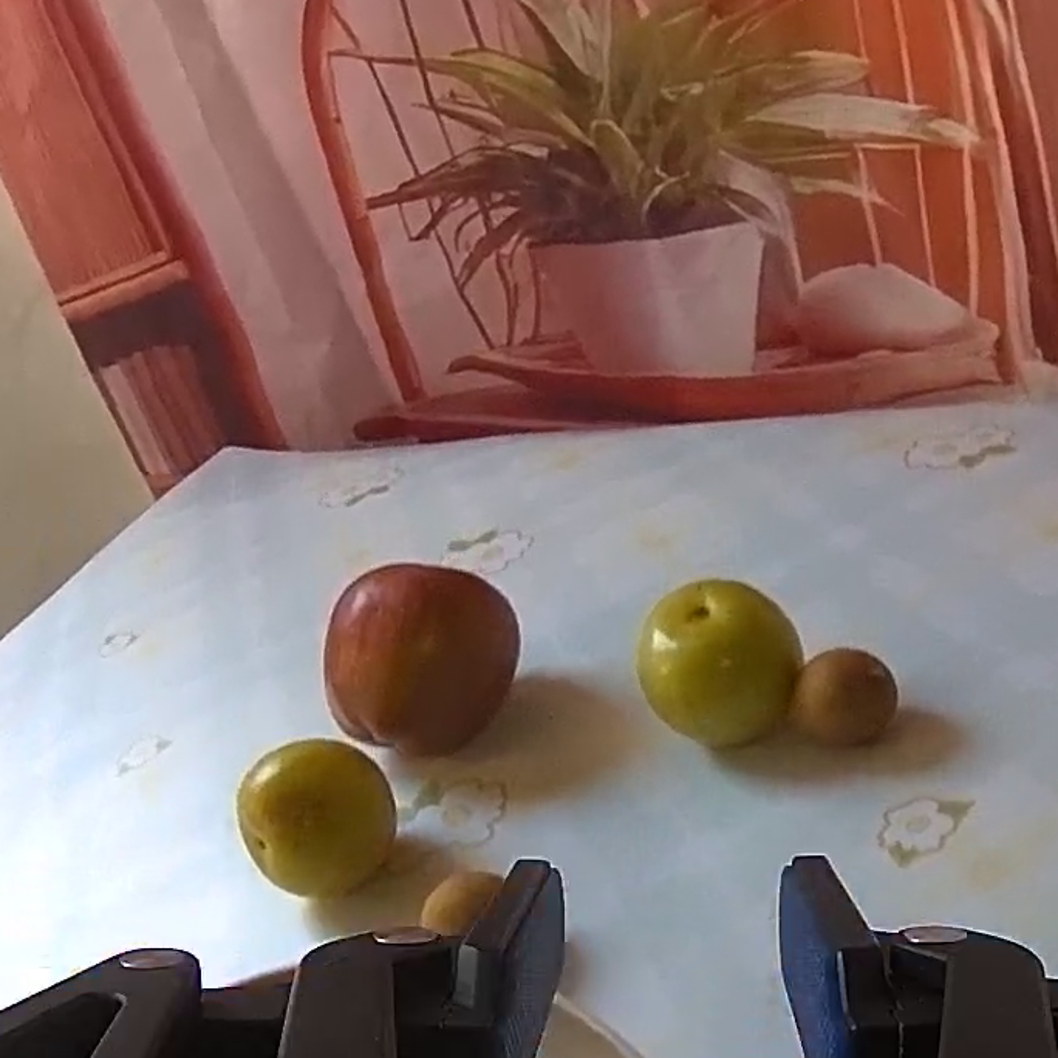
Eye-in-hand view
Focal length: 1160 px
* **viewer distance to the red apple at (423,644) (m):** 0.347
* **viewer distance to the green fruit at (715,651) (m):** 0.318
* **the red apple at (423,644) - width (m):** 0.061
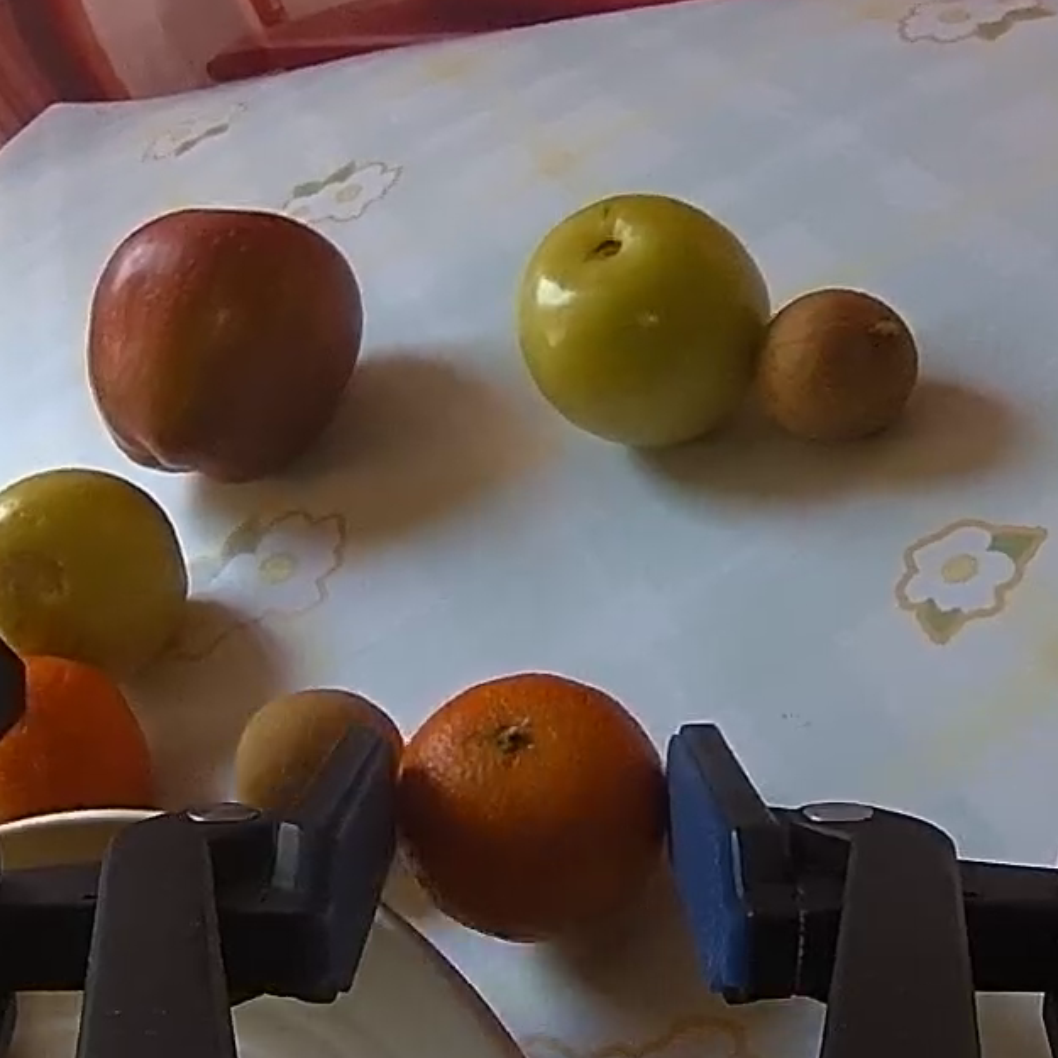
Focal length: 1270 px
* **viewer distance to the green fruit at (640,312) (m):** 0.221
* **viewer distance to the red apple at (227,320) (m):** 0.257
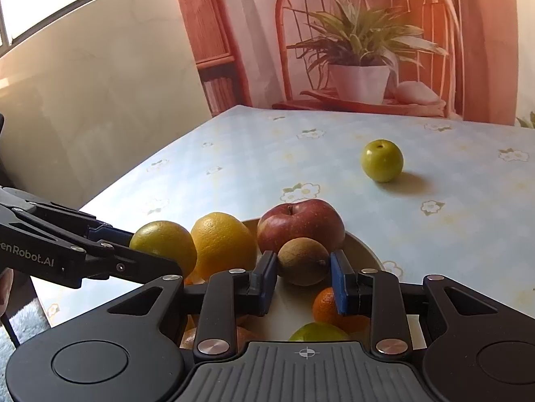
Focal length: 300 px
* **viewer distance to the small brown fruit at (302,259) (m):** 0.138
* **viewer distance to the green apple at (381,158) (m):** 0.314
